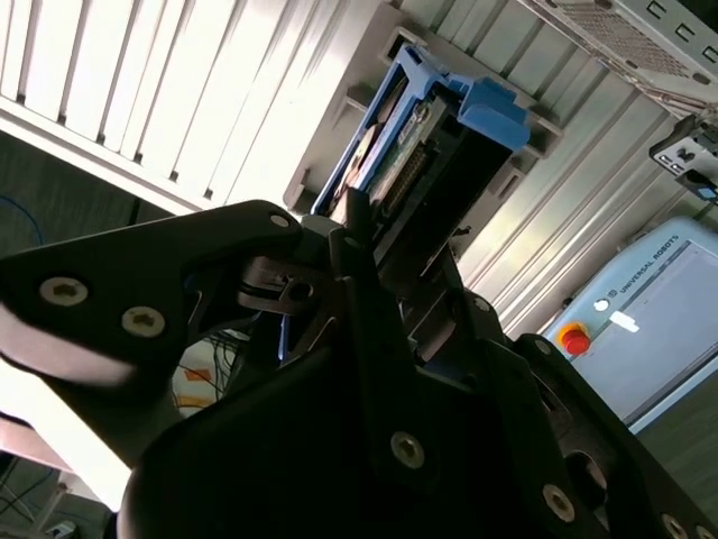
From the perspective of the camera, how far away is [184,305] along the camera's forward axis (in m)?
0.076

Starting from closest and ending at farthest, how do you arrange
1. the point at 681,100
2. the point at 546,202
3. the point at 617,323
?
1. the point at 681,100
2. the point at 546,202
3. the point at 617,323

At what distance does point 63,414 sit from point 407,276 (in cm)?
9.6

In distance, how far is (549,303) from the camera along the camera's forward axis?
547 mm

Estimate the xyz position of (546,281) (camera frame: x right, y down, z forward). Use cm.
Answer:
(22.7, 1.7, 53.1)

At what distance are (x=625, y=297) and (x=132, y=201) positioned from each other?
4.471 ft

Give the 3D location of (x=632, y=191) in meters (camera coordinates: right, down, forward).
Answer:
(0.293, -0.081, 0.471)

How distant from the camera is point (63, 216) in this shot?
1.424m

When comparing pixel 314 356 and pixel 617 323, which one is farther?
pixel 617 323

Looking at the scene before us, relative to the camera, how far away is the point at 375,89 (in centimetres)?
42.0

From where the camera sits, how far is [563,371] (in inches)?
4.46

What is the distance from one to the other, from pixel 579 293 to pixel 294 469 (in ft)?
1.692

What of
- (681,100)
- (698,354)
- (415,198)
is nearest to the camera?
(415,198)

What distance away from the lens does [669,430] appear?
6.387 feet

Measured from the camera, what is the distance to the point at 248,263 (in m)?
0.102

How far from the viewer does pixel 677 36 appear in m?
0.245

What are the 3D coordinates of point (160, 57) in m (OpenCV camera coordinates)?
(-0.186, -0.197, 0.415)

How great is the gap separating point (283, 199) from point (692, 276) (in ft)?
1.513

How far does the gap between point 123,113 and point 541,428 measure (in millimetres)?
486

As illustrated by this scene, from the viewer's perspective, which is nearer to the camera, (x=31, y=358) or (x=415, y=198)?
(x=31, y=358)

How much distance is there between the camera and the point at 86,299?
0.069 meters

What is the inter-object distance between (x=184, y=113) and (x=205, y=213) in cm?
39.5

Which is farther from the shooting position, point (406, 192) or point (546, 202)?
point (546, 202)
